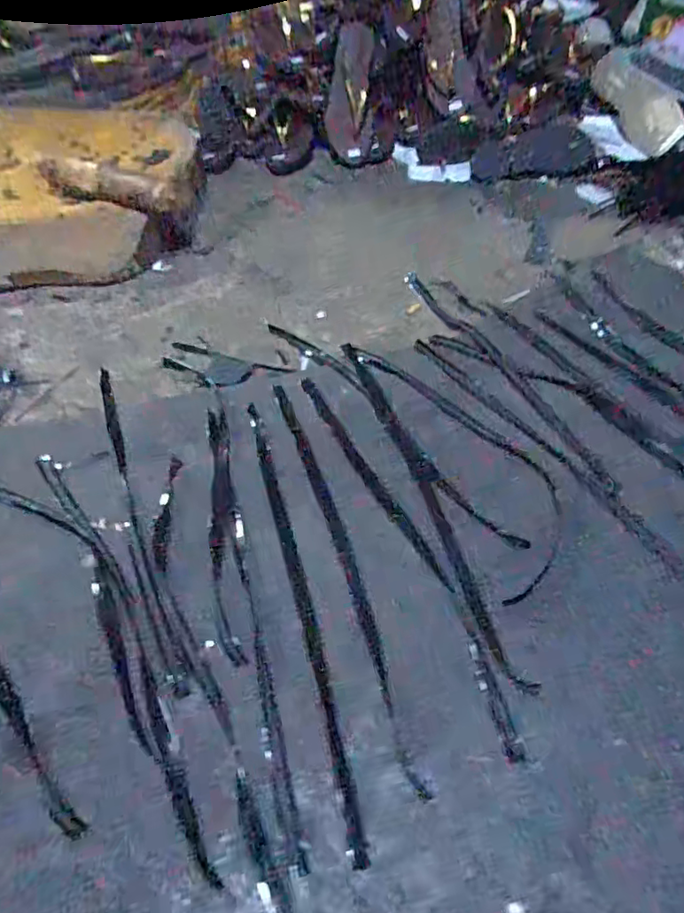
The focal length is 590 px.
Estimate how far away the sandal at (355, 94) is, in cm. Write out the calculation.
Edge pixels: (342, 24), (362, 166)
Real size ≈ 28.5 cm
Size in the image = √((362 − 342)² + (166 − 24)²) = 143 px
Distance = focal length × real size ÷ size in the image = 590 × 28.5 ÷ 143 = 117.6 cm
